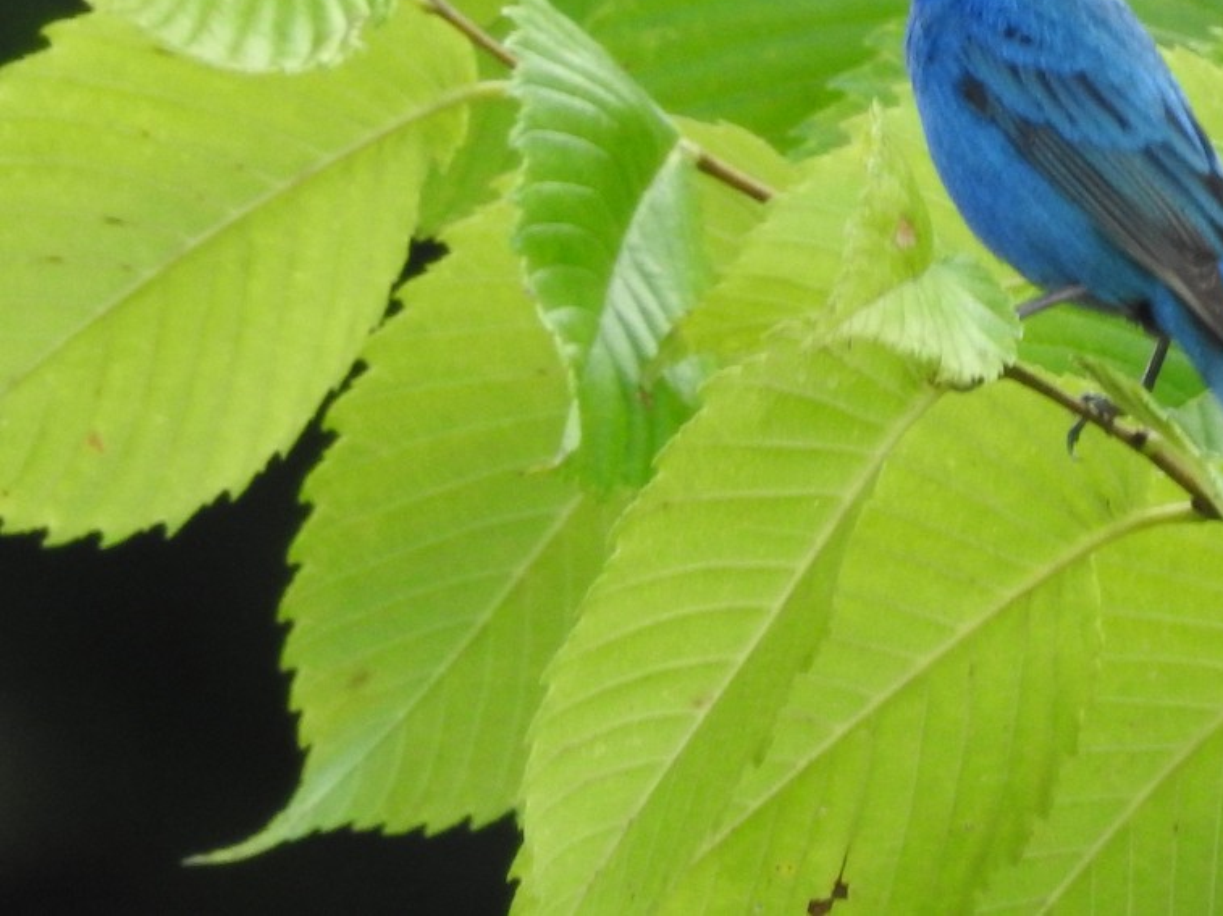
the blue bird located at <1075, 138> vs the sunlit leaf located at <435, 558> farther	blue bird
